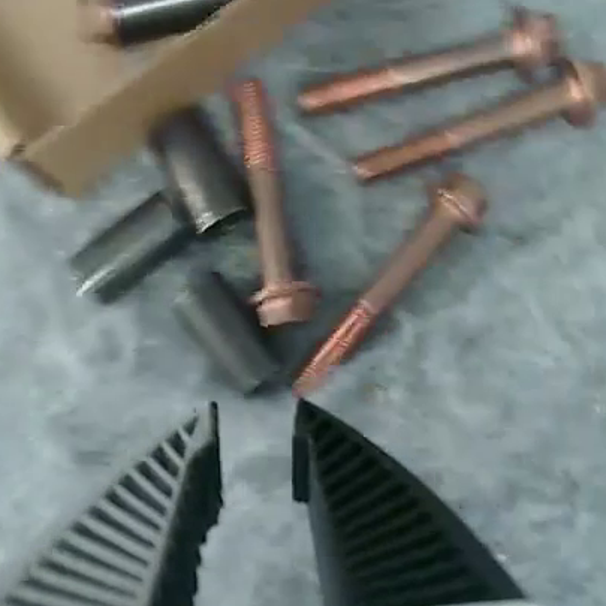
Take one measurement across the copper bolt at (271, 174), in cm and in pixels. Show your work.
Actual size ≈ 7.3 cm
Edge pixels: (263, 89), (287, 321)
Apparent size = √((287 - 263)² + (321 - 89)²) = 233 px
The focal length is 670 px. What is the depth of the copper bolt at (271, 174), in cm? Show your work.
Depth = focal length · actual size / apparent size = 670 · 7.3 / 233 = 21.0 cm
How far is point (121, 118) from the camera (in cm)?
19.9
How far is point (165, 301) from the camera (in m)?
0.213
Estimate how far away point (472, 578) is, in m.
0.087
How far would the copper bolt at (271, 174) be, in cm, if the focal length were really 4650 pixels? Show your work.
Depth = focal length · actual size / apparent size = 4650 · 7.3 / 233 = 145.7 cm
